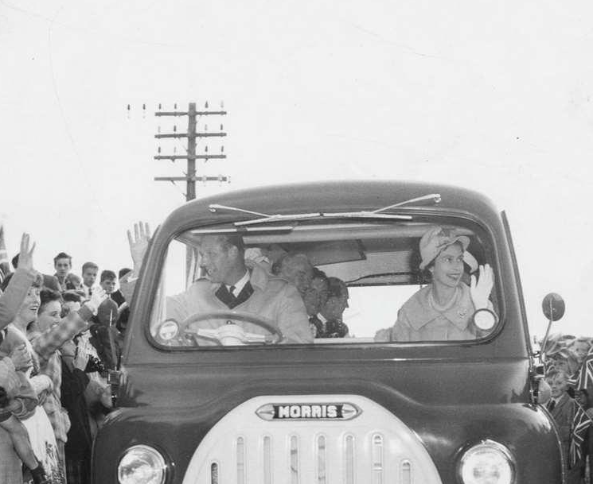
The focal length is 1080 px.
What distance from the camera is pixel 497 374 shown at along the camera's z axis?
15.7 feet

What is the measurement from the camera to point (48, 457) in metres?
6.17

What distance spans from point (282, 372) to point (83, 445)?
296 centimetres

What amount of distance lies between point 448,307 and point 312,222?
781mm

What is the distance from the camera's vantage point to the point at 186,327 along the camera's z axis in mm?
5260

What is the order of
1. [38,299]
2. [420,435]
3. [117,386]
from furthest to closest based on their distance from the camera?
[38,299] > [117,386] > [420,435]

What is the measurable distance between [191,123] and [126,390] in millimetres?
24161

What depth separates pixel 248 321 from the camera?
5238 millimetres

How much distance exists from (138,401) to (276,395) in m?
0.76

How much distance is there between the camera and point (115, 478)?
14.7ft

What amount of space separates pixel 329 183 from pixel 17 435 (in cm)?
218

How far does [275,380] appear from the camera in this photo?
4.61 metres

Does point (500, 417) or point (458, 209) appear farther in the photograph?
point (458, 209)

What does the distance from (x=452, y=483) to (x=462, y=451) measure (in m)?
0.13

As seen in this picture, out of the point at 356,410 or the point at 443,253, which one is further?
the point at 443,253

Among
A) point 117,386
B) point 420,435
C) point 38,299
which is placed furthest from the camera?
point 38,299

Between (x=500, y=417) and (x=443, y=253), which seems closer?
(x=500, y=417)

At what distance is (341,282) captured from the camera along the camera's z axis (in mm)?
5731

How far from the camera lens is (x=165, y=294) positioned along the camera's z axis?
5.46m

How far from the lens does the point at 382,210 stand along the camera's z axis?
5338 millimetres

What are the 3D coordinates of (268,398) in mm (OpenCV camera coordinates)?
(-113, 640, 4398)

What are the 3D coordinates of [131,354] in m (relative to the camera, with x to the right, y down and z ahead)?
(-0.80, 0.55, 5.23)

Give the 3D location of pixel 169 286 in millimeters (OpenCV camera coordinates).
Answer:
(-646, 227, 5501)
